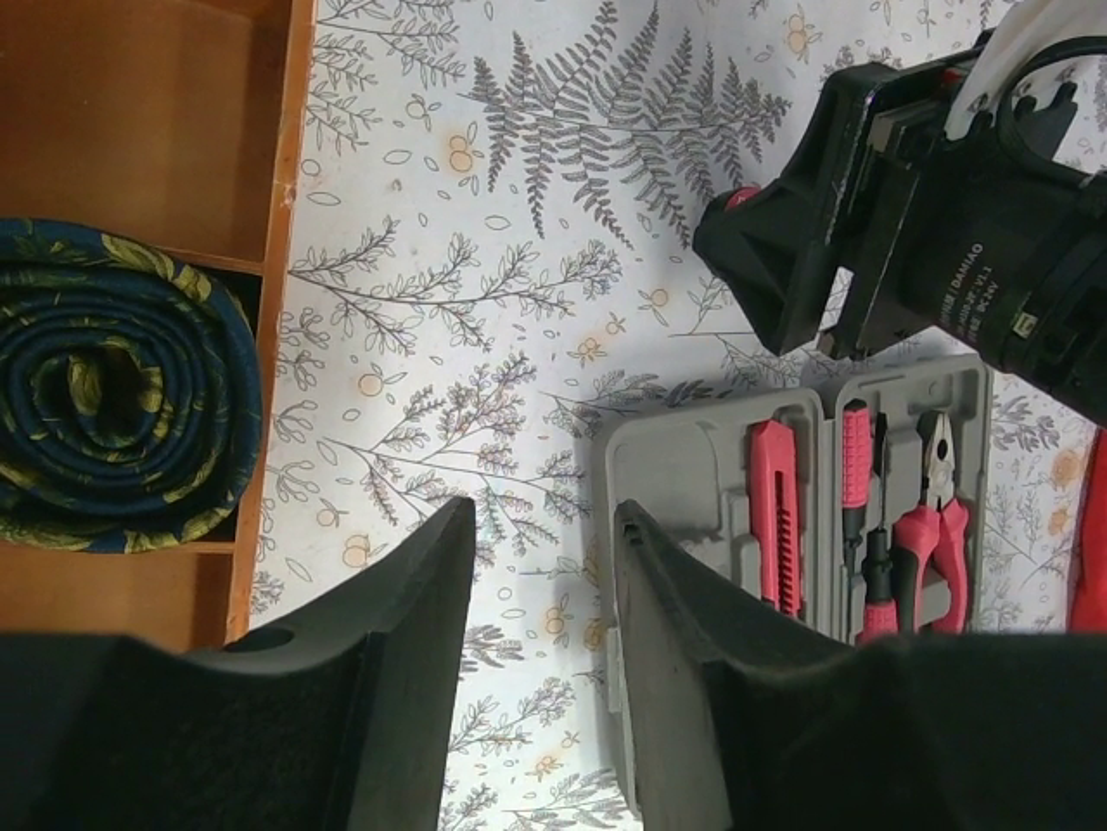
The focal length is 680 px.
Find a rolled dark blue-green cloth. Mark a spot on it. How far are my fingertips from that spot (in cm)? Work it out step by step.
Where the fingertips would meet: pixel (539, 508), depth ≈ 14.9 cm
Rolled dark blue-green cloth: pixel (113, 407), depth ≈ 19.5 cm
Forward = object depth - fingertip depth = 19.5 - 14.9 = 4.6 cm
Right of the fingertips ≈ -12.6 cm
Down from the fingertips ≈ -2.3 cm
Straight-line distance = √(forward² + right² + down²) = √(4.6² + (-12.6)² + (-2.3)²) = 13.6 cm
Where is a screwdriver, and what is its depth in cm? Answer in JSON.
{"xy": [858, 468], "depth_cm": 34.3}
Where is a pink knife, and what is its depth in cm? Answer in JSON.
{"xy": [774, 513], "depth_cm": 33.3}
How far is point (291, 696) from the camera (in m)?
0.05
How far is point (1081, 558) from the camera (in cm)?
49.2
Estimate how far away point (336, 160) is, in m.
0.24
